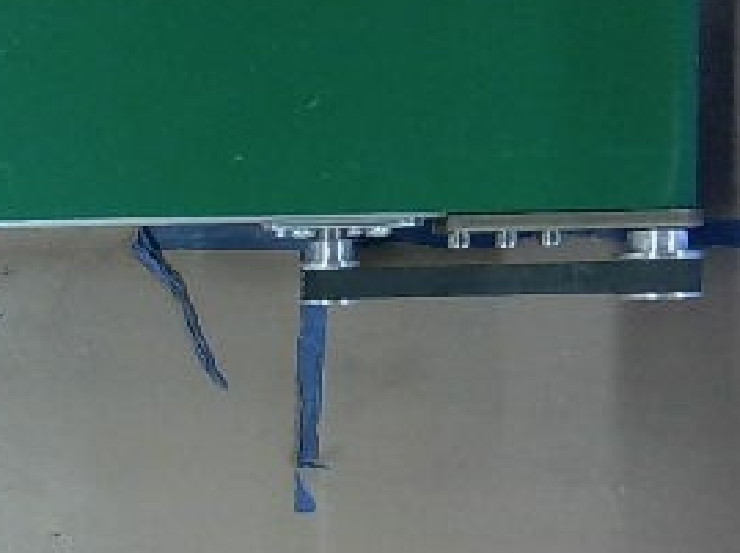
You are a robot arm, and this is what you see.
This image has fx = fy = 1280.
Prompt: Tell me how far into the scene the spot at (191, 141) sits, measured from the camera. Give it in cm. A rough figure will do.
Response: 39

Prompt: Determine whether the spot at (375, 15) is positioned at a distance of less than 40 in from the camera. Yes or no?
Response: Yes

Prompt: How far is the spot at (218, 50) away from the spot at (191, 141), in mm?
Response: 28

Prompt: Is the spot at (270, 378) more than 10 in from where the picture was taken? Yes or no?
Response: Yes

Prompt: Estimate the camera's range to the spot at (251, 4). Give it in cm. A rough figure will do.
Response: 40

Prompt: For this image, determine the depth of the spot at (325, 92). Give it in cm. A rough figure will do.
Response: 40

